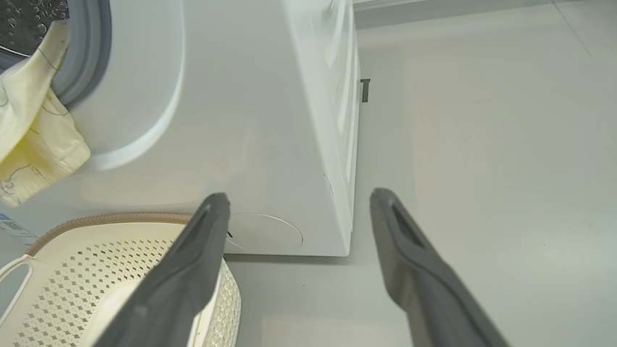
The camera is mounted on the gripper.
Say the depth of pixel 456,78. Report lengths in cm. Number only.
71.1

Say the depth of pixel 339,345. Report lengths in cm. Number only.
44.4

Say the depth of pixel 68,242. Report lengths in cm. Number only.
50.0

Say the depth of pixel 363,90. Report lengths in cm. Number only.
74.1

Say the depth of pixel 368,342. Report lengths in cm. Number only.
44.0

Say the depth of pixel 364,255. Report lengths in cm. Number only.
51.2

